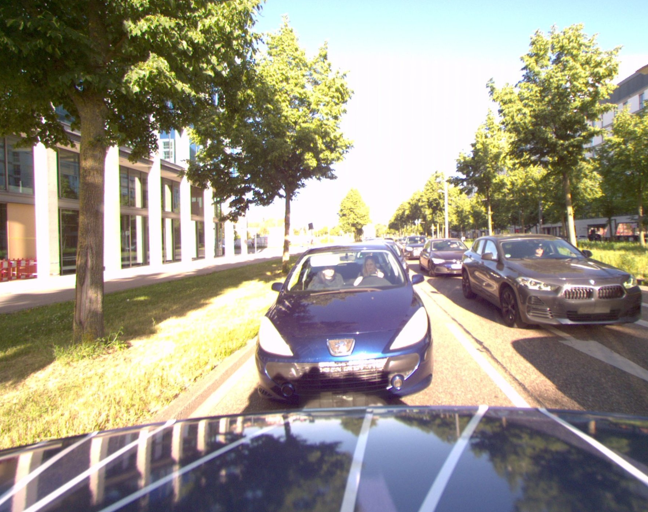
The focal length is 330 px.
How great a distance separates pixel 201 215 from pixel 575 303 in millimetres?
33359

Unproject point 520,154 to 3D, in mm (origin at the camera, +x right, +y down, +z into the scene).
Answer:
(9128, -4687, 13991)

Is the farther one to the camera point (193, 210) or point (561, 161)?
point (193, 210)

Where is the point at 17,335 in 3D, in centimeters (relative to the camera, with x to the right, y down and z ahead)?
(-553, 144, 712)

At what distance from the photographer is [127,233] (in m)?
24.5

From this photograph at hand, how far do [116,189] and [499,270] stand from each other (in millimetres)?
21309

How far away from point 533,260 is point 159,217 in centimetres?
2381

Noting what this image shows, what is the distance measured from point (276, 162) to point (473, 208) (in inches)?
2192

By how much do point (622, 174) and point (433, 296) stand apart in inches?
915

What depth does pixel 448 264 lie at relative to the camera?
440 inches

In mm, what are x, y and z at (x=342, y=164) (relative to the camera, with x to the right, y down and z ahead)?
(838, -3674, 13194)

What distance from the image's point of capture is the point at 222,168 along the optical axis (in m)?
14.8

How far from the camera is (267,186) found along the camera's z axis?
49.1 feet

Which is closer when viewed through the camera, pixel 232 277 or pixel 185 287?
pixel 185 287

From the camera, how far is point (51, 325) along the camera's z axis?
779 centimetres

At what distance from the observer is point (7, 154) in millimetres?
5954

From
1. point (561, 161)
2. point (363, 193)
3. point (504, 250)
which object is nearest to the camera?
point (504, 250)

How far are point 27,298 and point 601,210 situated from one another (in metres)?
52.8

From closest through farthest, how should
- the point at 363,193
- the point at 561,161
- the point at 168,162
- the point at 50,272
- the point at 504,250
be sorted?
the point at 504,250, the point at 561,161, the point at 50,272, the point at 168,162, the point at 363,193

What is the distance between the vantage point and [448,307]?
7.41 metres

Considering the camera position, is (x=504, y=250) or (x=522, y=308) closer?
(x=522, y=308)

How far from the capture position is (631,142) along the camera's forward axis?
66.4 ft

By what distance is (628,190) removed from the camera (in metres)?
21.2
